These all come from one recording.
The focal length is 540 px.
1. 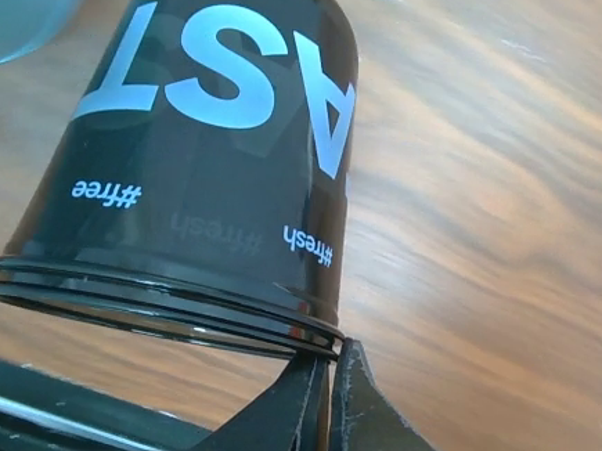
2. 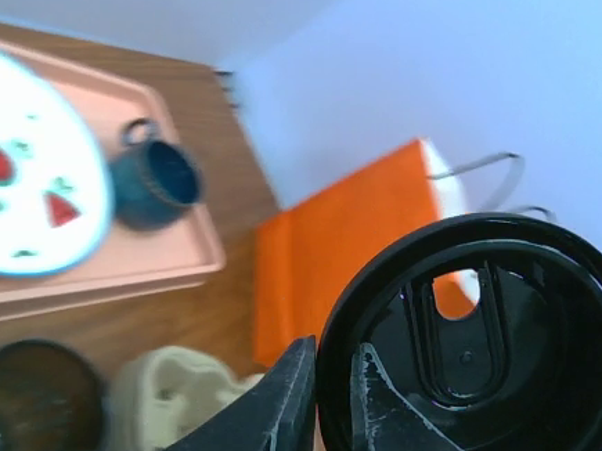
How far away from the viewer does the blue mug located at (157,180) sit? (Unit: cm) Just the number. 55.3
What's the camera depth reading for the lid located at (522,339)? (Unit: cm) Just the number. 14.6
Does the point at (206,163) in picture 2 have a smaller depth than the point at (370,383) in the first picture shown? No
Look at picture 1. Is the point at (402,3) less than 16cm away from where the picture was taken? No
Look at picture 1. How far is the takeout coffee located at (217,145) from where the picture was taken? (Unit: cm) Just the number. 11.4
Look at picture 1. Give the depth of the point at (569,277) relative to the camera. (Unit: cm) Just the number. 27.0
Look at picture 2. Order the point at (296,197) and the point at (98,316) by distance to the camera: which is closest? point at (98,316)
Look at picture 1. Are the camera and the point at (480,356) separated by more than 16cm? Yes
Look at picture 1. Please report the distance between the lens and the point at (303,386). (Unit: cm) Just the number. 10.4
